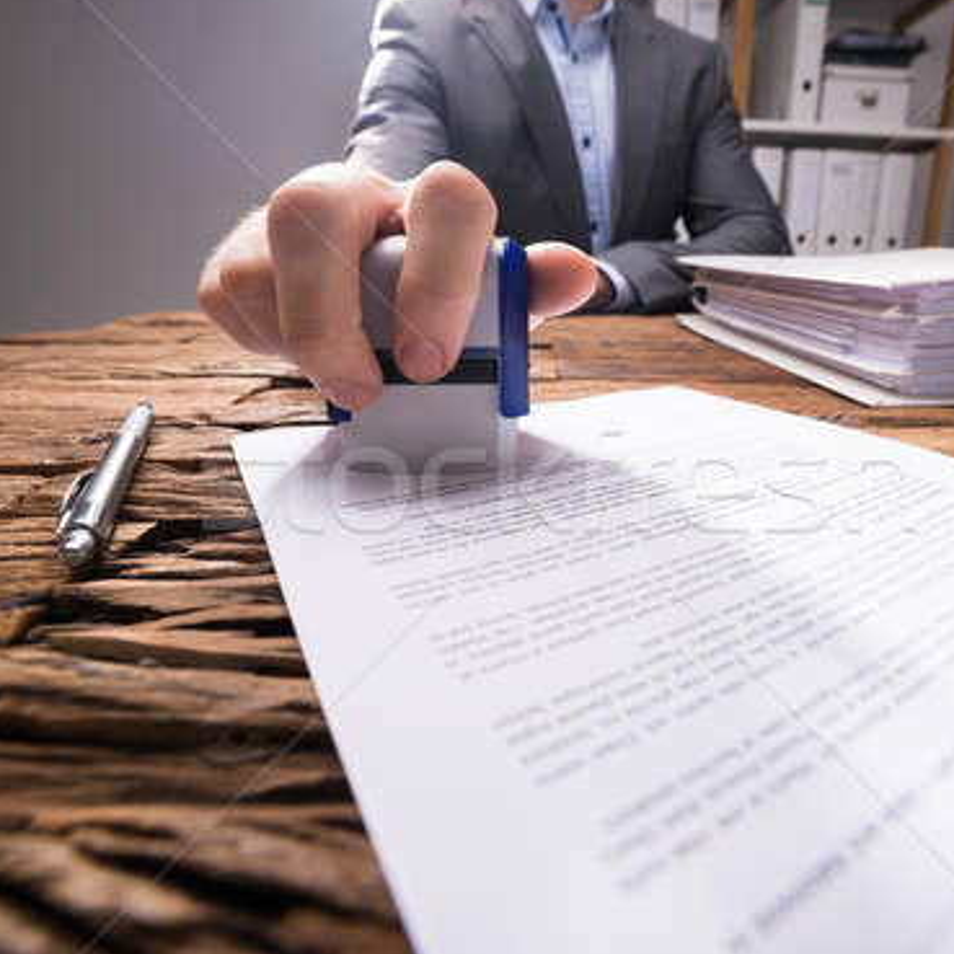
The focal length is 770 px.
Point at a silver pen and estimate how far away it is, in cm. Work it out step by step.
Position in the image: (102, 492)
Edges: (65, 562), (146, 402)
Size in the image = sqrt((146 - 65)^2 + (562 - 402)^2) = 179 px
True size: about 7.0 cm
Depth = focal length * true size / size in the image = 770 * 7.0 / 179 = 30.1 cm
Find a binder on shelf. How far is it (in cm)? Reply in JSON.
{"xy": [792, 55], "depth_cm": 164.6}
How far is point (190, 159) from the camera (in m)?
1.686
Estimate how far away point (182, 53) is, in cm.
146.4
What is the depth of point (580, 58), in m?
1.467
